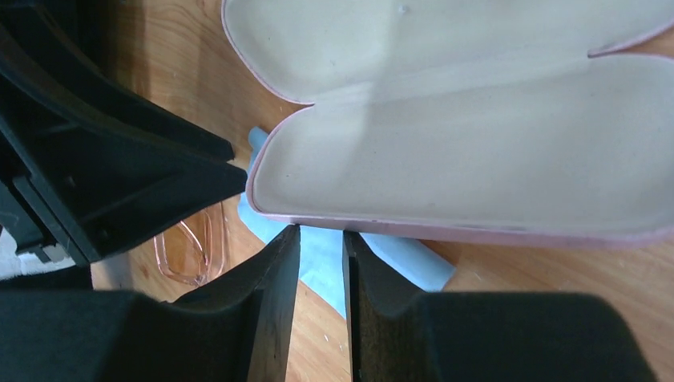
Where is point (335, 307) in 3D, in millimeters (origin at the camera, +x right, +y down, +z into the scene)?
(-1, 66, 197)

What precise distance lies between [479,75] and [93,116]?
153 mm

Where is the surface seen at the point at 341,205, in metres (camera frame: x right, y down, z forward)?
(0.002, 0.005, 0.136)

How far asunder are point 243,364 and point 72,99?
133 mm

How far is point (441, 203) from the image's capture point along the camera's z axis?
0.381 ft

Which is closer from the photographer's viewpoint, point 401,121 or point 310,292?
point 401,121

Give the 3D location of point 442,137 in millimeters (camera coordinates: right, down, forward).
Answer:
(40, -20, 129)

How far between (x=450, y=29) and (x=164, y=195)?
149 mm

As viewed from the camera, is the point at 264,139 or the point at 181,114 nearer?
the point at 264,139

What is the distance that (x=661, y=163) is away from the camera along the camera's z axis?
0.292ft

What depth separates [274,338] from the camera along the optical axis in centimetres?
9.0

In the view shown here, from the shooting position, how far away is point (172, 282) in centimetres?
31.3

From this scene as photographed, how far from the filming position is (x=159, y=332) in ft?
0.13

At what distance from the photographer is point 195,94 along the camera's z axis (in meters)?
0.24

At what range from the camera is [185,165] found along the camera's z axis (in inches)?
6.61

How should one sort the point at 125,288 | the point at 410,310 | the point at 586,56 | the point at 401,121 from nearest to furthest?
the point at 410,310 → the point at 586,56 → the point at 401,121 → the point at 125,288

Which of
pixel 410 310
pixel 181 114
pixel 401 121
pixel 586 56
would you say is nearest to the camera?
pixel 410 310

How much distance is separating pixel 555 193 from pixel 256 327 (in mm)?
89

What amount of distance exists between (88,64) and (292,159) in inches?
4.67

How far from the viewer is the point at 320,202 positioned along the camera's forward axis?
0.464 ft

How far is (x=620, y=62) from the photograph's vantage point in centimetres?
10.4

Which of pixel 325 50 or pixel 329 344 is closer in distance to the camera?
pixel 325 50

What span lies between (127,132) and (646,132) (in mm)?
184
